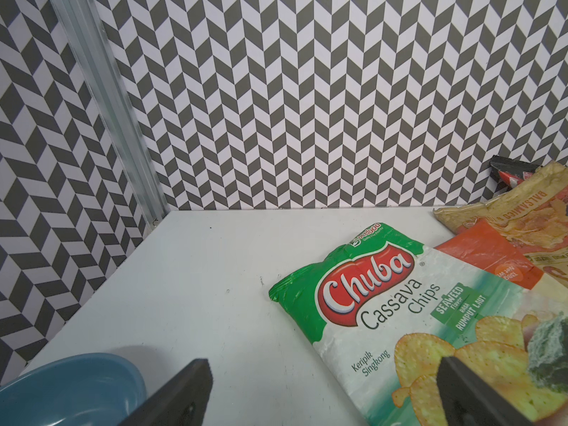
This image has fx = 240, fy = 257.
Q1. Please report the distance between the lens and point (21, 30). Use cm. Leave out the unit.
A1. 31.5

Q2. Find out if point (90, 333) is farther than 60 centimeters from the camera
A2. No

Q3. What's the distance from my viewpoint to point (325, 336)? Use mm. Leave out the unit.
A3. 235

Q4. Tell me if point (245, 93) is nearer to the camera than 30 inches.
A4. Yes

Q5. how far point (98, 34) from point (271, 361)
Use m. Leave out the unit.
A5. 0.481

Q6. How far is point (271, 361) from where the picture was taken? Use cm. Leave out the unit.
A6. 23.3

